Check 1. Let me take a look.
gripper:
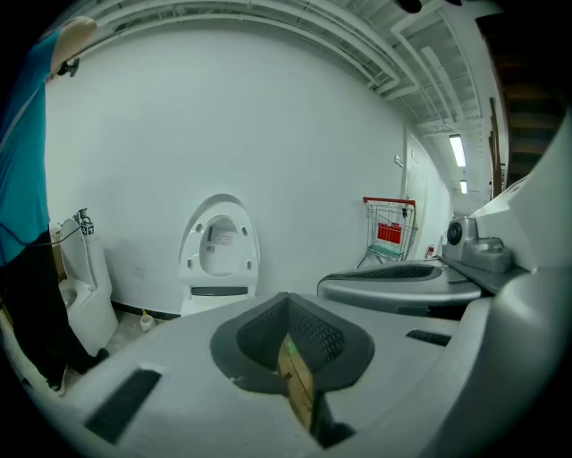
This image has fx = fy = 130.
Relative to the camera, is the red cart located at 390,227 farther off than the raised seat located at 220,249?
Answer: yep
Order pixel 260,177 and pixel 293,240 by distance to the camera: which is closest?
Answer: pixel 260,177
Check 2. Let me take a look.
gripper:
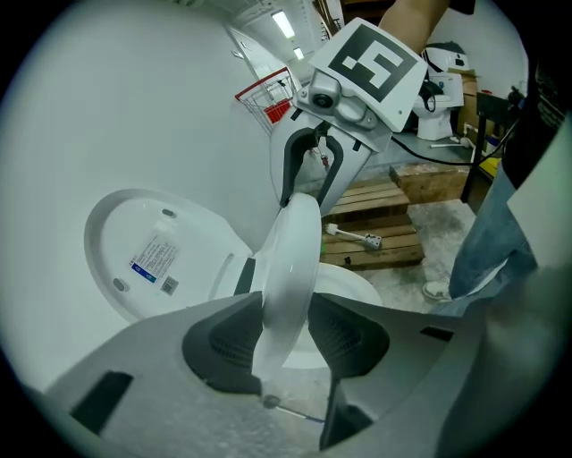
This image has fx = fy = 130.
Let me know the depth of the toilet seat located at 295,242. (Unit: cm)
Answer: 10.7 cm
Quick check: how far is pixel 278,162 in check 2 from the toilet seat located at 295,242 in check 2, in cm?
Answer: 9.3 cm
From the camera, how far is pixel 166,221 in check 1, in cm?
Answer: 67.4 cm
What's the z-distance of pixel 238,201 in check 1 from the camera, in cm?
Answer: 75.8 cm
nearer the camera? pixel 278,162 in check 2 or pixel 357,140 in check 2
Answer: pixel 357,140 in check 2
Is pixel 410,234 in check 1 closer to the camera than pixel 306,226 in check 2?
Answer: nope
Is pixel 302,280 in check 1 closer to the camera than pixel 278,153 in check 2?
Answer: nope
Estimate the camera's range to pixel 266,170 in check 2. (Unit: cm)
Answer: 109.7 cm
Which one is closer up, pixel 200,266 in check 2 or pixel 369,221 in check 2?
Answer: pixel 200,266 in check 2
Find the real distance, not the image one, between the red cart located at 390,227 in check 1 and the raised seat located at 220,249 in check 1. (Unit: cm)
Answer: 137.1 cm
